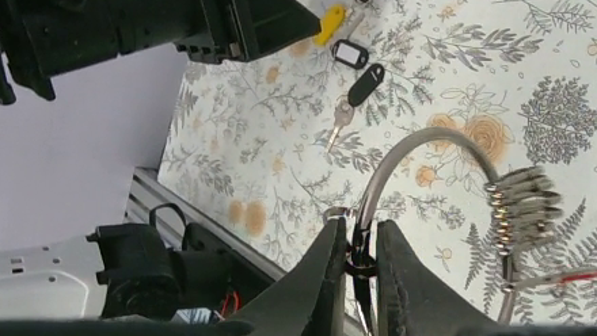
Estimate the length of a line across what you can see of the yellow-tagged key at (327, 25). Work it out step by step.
True size ~ 4.7 cm
Edge pixels: (314, 42), (342, 7)
Size in the image = sqrt((342 - 314)**2 + (42 - 7)**2) = 45 px
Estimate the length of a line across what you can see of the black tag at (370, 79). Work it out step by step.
True size ~ 4.7 cm
Edge pixels: (349, 103), (383, 66)
Size in the image = sqrt((383 - 349)**2 + (103 - 66)**2) = 50 px
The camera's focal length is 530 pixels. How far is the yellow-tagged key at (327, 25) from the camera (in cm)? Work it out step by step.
Depth = focal length * true size / size in the image = 530 * 4.7 / 45 = 55.4 cm
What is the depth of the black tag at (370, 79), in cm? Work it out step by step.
Depth = focal length * true size / size in the image = 530 * 4.7 / 50 = 49.8 cm
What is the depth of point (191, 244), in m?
0.645
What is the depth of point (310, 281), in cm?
9.9
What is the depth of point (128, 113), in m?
0.778
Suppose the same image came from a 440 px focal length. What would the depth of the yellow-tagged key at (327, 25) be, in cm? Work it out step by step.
Depth = focal length * true size / size in the image = 440 * 4.7 / 45 = 46.0 cm
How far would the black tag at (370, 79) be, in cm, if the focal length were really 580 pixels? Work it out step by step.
Depth = focal length * true size / size in the image = 580 * 4.7 / 50 = 54.5 cm
